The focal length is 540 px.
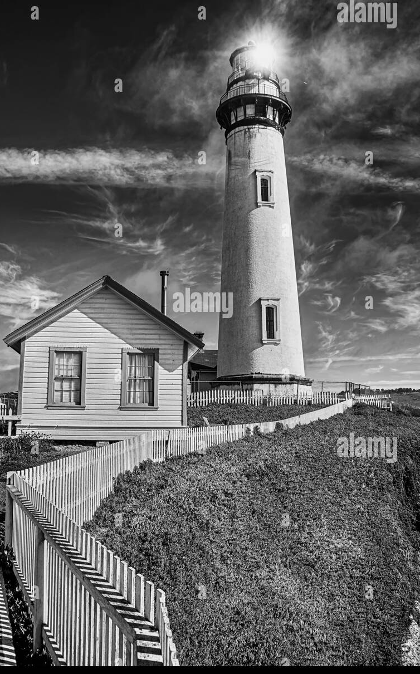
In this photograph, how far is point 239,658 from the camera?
8187 millimetres

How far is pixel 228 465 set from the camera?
1595cm

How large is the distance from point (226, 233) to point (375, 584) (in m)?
24.2

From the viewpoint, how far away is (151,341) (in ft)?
59.5

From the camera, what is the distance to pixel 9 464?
14.6 meters

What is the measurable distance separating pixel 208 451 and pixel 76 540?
1223cm

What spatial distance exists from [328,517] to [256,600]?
607 centimetres

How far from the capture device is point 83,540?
17.3 ft

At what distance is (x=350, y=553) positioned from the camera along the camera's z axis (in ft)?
46.2

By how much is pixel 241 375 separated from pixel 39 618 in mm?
25984

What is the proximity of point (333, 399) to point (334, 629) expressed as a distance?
993 inches

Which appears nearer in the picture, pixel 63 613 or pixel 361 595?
pixel 63 613

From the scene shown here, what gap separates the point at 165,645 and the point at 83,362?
14476 millimetres

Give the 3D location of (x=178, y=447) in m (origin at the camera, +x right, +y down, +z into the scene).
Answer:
(-0.98, 3.42, 16.90)

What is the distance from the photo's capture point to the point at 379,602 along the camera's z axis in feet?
42.1

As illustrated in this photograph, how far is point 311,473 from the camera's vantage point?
18069mm

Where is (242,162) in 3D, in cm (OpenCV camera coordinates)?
(199, -1087, 3363)

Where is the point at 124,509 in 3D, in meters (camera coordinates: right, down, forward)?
(-1.86, 3.75, 11.84)

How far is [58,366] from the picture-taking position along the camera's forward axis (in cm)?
1793

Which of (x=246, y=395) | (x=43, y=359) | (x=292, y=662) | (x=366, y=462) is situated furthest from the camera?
(x=246, y=395)
